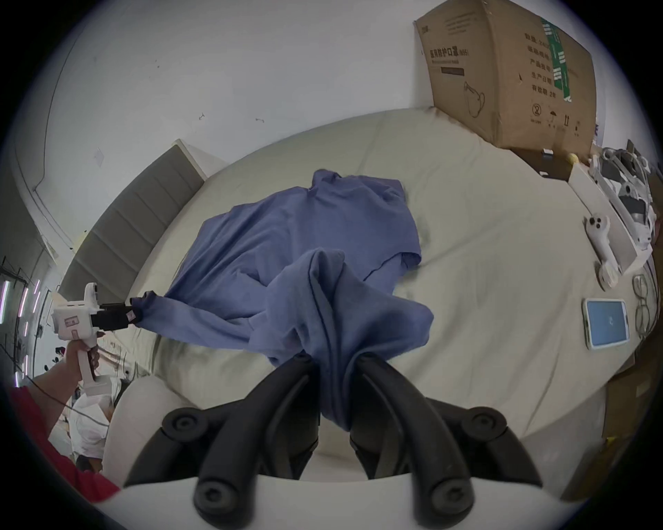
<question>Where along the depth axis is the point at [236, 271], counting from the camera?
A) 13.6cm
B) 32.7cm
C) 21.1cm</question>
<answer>B</answer>
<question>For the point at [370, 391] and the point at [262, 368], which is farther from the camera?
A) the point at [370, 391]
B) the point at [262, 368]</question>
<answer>B</answer>
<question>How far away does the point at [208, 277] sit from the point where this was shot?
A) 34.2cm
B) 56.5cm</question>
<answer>A</answer>
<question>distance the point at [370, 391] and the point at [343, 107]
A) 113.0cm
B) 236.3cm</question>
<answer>A</answer>
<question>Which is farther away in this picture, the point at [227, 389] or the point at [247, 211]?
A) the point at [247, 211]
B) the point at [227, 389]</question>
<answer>A</answer>
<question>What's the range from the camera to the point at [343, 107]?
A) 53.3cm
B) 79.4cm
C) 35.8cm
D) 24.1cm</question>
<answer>B</answer>
